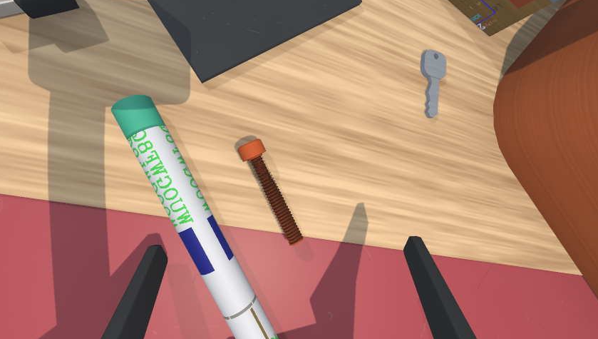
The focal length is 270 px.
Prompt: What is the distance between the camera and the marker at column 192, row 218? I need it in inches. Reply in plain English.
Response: From the viewpoint of this photo, the marker at column 192, row 218 is 4.4 inches away.

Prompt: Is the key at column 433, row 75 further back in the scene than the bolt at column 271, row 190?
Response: Yes

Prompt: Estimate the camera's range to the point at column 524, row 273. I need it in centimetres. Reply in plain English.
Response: From the lens, the point at column 524, row 273 is about 20.0 centimetres away.

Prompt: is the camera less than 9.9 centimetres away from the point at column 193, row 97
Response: No

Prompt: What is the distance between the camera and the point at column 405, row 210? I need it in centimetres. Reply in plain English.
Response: The range from the camera to the point at column 405, row 210 is 16.8 centimetres.

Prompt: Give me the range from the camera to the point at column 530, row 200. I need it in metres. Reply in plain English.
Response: The point at column 530, row 200 lies at roughly 0.206 metres from the camera.

